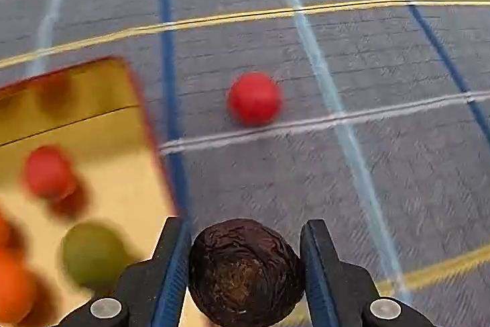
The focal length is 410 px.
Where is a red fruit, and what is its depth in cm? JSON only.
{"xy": [254, 99], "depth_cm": 23.8}
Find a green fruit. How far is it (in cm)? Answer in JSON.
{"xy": [94, 256], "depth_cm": 17.1}
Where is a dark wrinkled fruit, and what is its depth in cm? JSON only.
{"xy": [247, 278], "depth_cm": 10.7}
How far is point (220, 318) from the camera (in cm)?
10.9
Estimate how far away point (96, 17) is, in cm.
32.1
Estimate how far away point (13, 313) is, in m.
0.161
